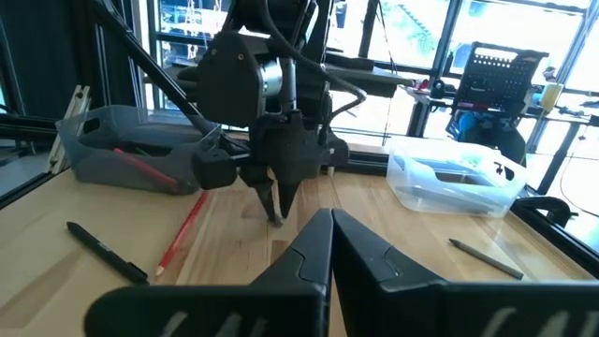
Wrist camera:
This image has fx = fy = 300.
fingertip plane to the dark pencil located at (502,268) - 20.6 cm
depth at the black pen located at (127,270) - 28.3 cm
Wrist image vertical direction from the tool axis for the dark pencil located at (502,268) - down
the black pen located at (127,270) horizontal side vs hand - left
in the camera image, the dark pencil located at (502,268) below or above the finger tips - below
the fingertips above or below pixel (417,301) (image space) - above
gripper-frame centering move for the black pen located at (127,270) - left: 17.8 cm, then down: 13.3 cm
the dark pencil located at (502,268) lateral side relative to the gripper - right
